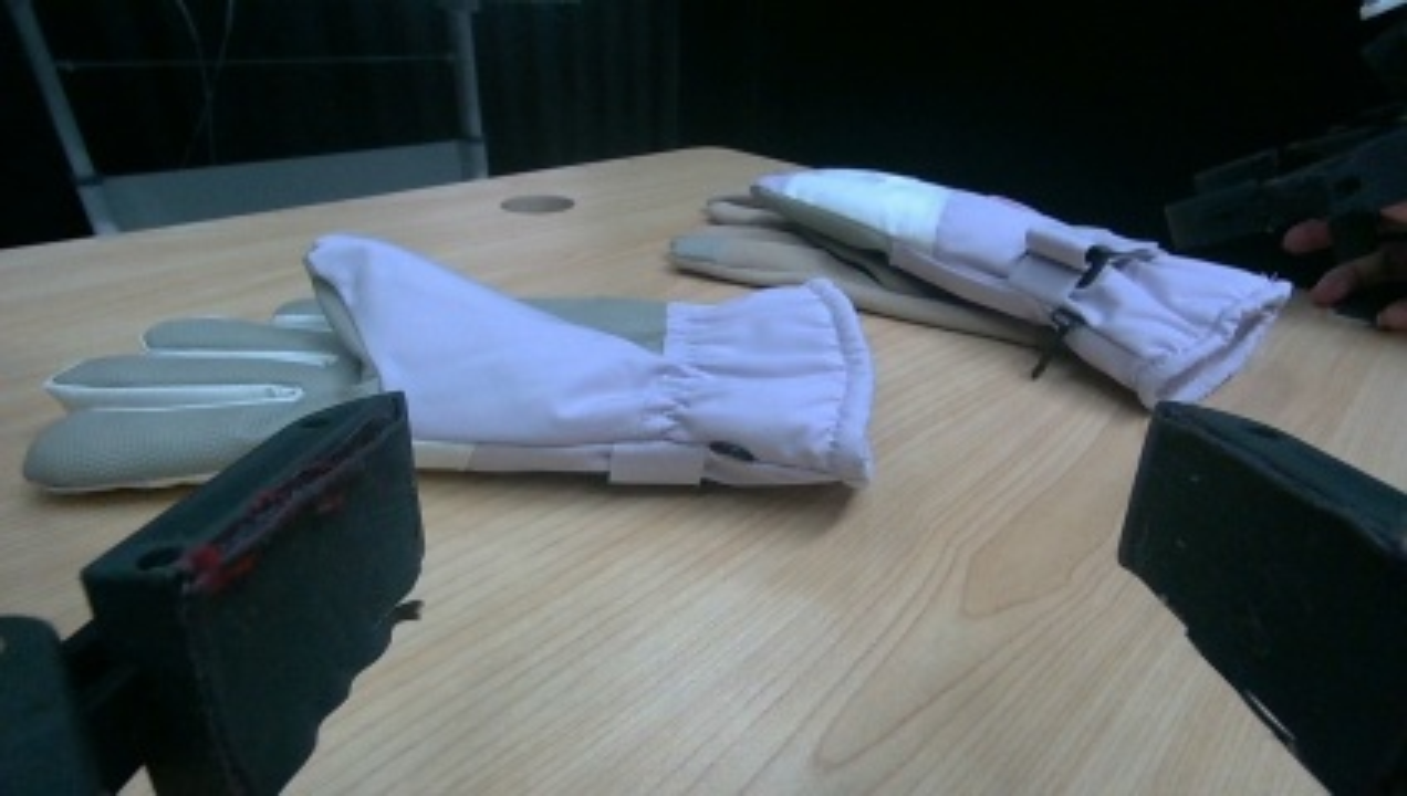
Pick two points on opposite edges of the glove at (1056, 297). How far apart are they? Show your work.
Actual span ≈ 21.0 cm
Endpoints: (792, 220), (1248, 353)
Span in the image = √((1248 − 792)² + (353 − 220)²) = 475 px
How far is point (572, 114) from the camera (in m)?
1.152
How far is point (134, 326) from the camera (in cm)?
30.2
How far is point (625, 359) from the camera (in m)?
0.214
